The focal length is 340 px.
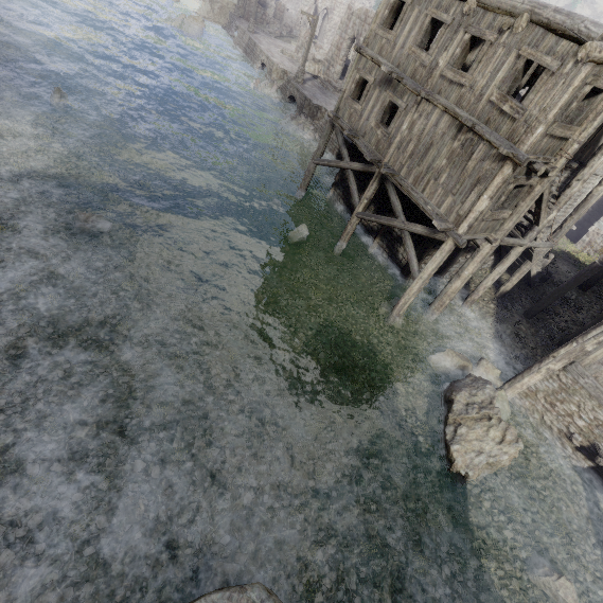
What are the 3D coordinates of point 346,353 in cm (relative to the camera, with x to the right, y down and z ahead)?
(164, 190, 1225)

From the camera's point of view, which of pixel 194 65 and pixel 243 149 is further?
pixel 194 65

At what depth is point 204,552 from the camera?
685 cm

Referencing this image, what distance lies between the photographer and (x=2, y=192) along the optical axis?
39.0 ft

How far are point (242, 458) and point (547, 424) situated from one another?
427 inches

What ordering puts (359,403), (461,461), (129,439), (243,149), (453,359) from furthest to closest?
(243,149) → (453,359) → (359,403) → (461,461) → (129,439)

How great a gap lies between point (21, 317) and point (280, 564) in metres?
8.61

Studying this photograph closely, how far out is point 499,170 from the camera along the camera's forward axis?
10111mm

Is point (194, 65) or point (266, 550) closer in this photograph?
point (266, 550)

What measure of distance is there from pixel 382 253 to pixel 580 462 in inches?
449

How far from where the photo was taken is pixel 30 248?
1069 centimetres

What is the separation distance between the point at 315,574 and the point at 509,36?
1494cm

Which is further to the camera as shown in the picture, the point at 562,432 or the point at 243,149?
the point at 243,149

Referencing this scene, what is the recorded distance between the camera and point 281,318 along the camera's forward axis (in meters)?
12.5

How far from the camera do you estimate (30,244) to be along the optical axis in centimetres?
1080

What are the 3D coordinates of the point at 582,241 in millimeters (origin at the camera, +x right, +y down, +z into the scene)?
(18969, -4057, 22198)

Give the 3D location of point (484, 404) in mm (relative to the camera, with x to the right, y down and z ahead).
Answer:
(5693, 3194, 10228)

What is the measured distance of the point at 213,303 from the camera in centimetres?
1192

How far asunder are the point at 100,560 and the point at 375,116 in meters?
16.4

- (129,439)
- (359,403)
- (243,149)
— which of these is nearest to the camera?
(129,439)

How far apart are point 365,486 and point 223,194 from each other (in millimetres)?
14520

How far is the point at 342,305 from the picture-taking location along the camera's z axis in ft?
46.3

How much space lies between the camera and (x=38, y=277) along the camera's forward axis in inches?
398
